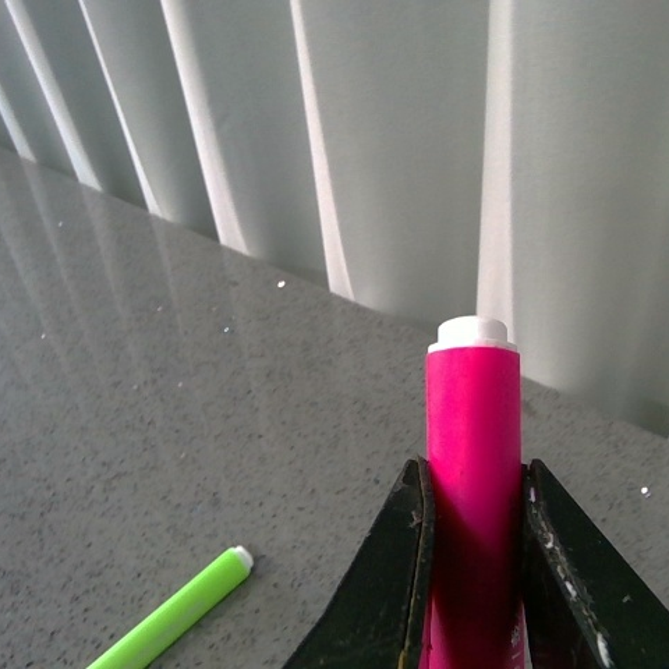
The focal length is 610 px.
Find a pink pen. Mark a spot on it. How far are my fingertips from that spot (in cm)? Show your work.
Where the fingertips would meet: pixel (456, 475), depth ≈ 10.0 cm
Pink pen: pixel (473, 358), depth ≈ 9.1 cm
Ahead = object depth − fingertip depth = 9.1 − 10.0 = -0.9 cm
Right of the fingertips ≈ 0.2 cm
Down from the fingertips ≈ -1.9 cm
Straight-line distance = √(ahead² + right² + down²) = √((-0.9)² + 0.2² + (-1.9)²) = 2.1 cm
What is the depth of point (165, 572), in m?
0.310
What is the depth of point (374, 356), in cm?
46.3
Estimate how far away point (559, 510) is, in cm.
8.3
